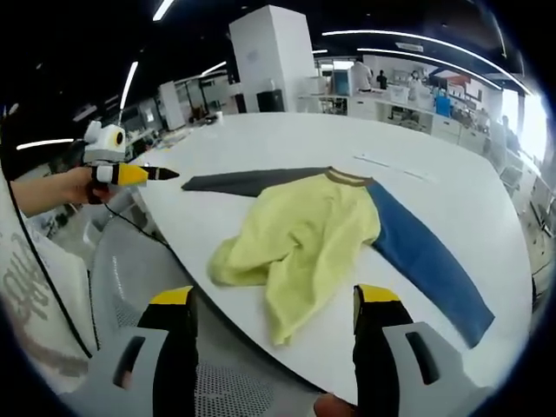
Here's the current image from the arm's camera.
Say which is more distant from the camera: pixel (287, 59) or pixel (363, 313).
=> pixel (287, 59)
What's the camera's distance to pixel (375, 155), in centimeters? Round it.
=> 55 centimeters
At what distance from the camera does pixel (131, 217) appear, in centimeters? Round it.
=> 129 centimeters
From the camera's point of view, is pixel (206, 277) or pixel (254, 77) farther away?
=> pixel (254, 77)
